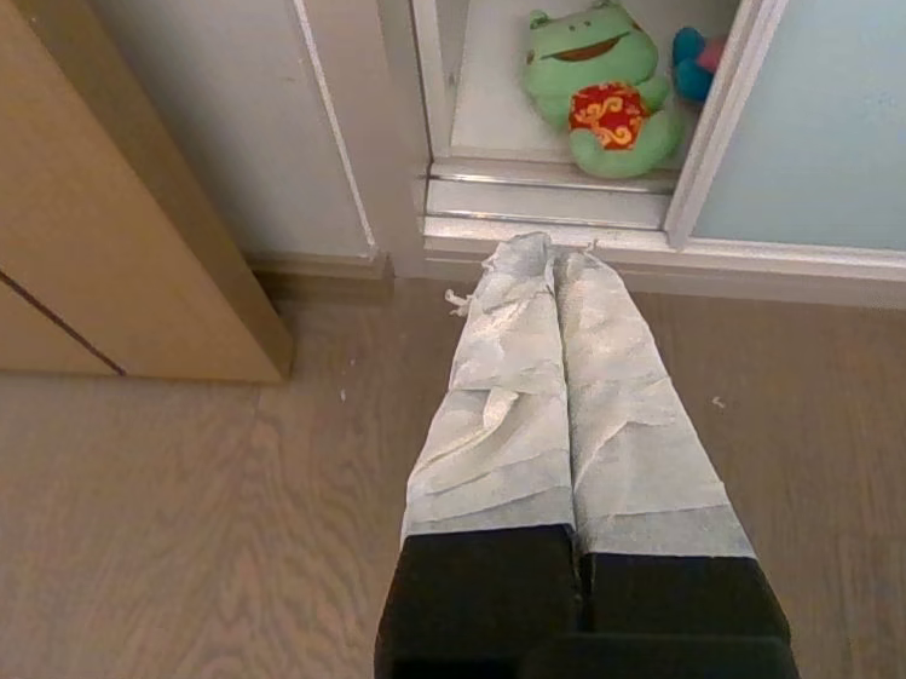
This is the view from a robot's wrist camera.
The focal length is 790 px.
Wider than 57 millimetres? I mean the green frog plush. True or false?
True
